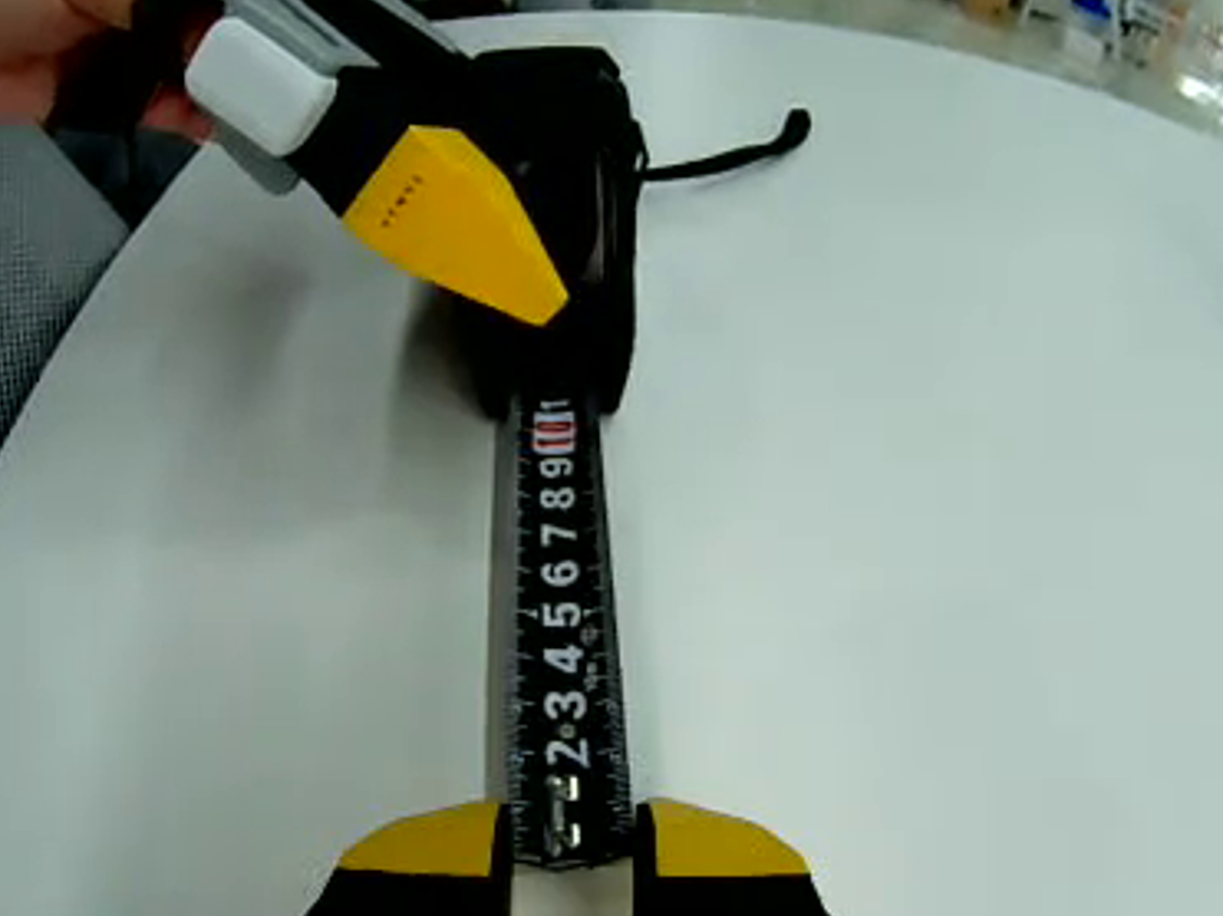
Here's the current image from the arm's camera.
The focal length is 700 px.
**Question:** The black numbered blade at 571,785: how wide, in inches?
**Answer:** 0.8 inches

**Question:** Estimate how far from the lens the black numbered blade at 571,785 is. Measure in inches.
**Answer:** 4.4 inches

